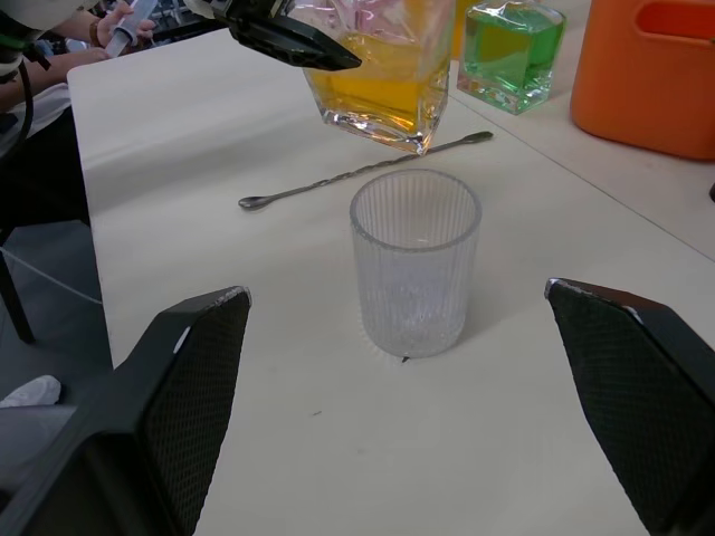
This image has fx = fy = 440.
Which is farther away in this picture, point x=268, y=195 or point x=390, y=197? Point x=268, y=195
Checking: how far is point x=122, y=165 from my camera right now? No need to be exact. 17 inches
Need depth of point x=121, y=259 from the camera. No need to be exact. 14 inches
Could you work out the distance between point x=439, y=188 and point x=390, y=197? No need to be exact. 1 inch
Is point x=383, y=298 at a shallower depth than point x=604, y=197? Yes
Camera-to-point x=439, y=188 range? No need to be exact. 10 inches
Length of the straight line joining point x=604, y=197 and point x=268, y=195? No need to be exact. 11 inches
